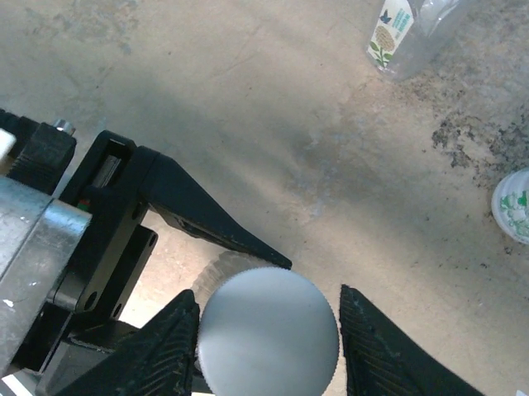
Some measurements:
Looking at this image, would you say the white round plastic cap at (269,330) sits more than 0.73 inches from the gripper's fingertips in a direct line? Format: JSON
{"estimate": false}
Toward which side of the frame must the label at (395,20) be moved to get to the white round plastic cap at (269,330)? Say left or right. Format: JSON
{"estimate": "left"}
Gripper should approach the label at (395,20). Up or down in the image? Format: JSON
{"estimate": "up"}
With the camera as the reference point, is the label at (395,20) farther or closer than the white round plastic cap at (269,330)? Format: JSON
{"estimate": "farther"}
